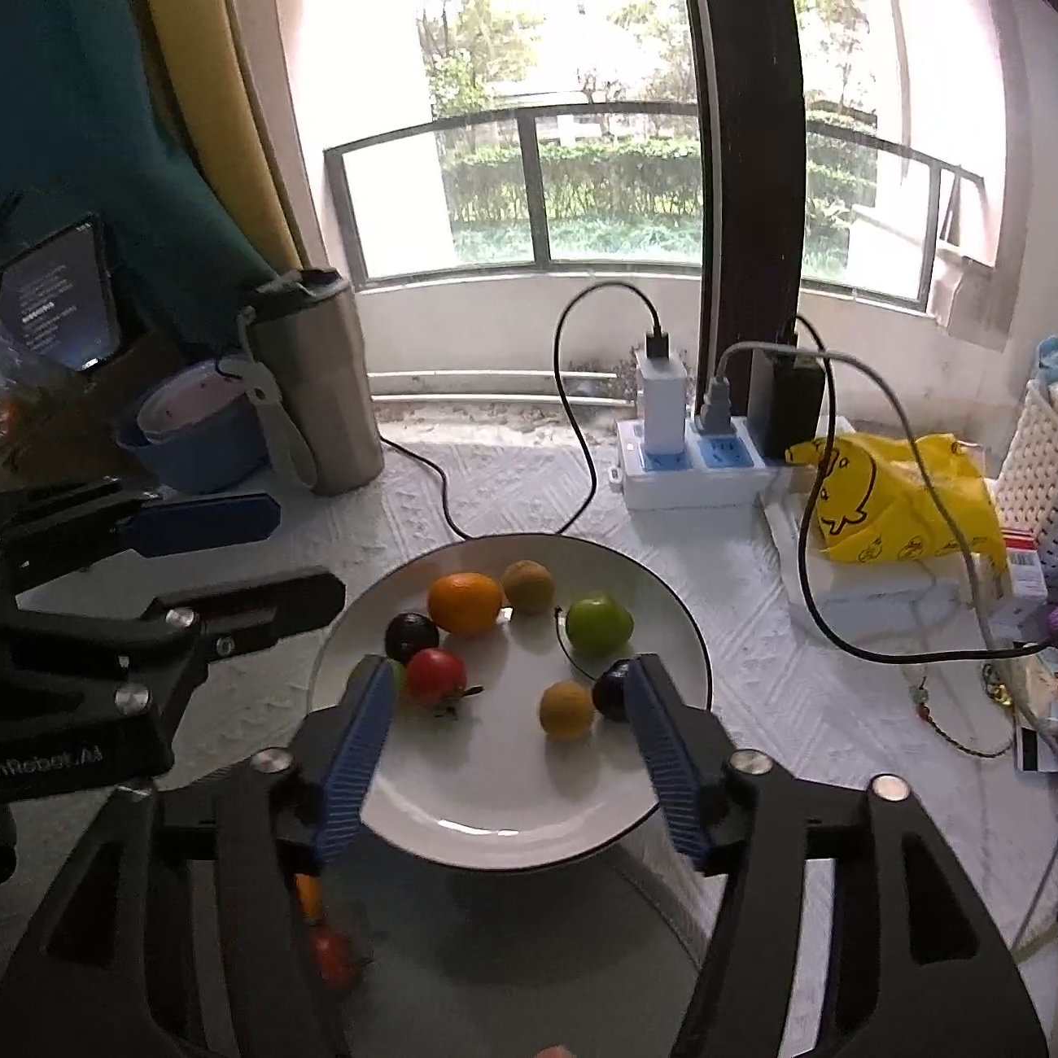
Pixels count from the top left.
Seen from the camera, the tomato lies at a depth of 8 inches.
The camera is separated from the white plate by 7 inches.
Side to side, the width of the tomato is about 1 inch.
